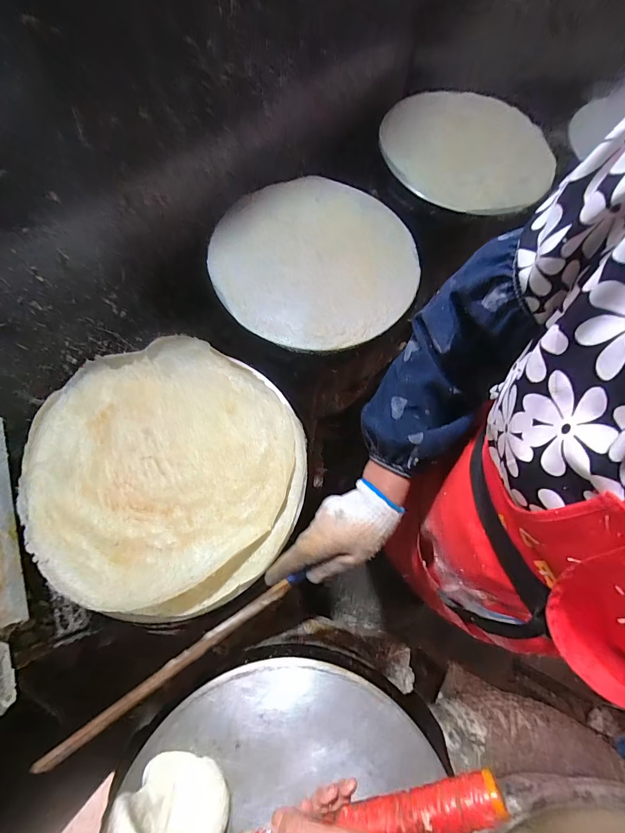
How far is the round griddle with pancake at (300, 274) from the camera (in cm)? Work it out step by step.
Opposite edges: (206, 263), (420, 264)
Physical size ~ 40.7 cm
Apparent size = sqrt((420 - 206)**2 + (264 - 263)**2) = 214 px
Focal length ~ 360 px
Depth = focal length * physical size / apparent size = 360 * 40.7 / 214 = 68.5 cm
